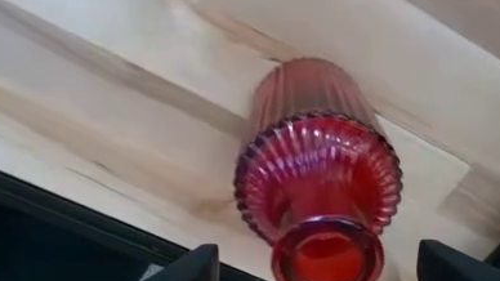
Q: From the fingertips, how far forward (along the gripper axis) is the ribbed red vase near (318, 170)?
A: About 3.7 cm
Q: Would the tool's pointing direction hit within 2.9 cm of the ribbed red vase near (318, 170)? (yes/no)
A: Yes
